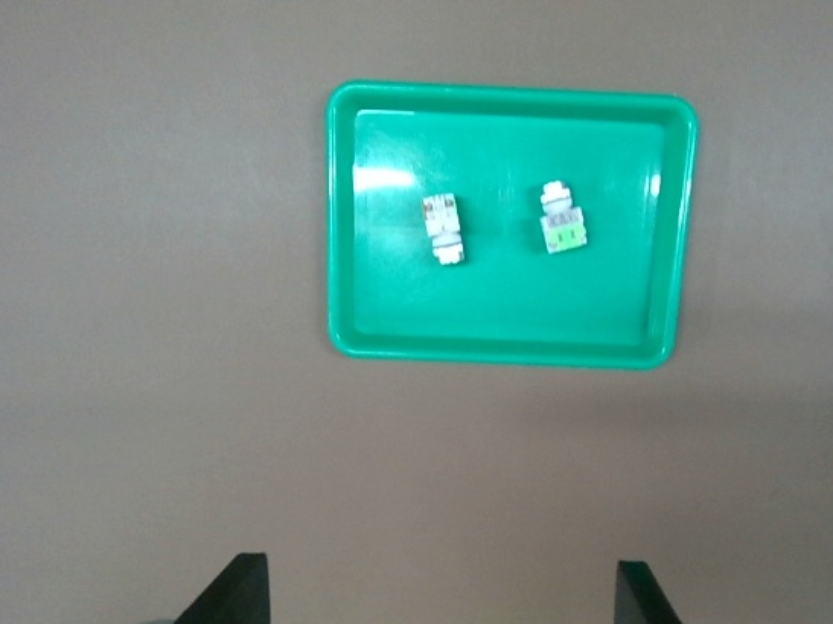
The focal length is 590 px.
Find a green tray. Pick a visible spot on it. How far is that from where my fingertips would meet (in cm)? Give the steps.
Where the fingertips would meet: pixel (442, 594), depth: about 16.4 cm
Green tray: pixel (594, 305), depth: about 59.4 cm
Forward = object depth - fingertip depth = 59.4 - 16.4 = 43.0 cm
Right of the fingertips: about 12.6 cm
Down from the fingertips: about -12.9 cm
Distance = sqrt(forward^2 + right^2 + down^2) = sqrt(43.0^2 + 12.6^2 + (-12.9)^2) = 46.6 cm
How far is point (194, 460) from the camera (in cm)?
62.8
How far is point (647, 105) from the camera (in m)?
0.530
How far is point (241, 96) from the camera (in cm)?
54.6
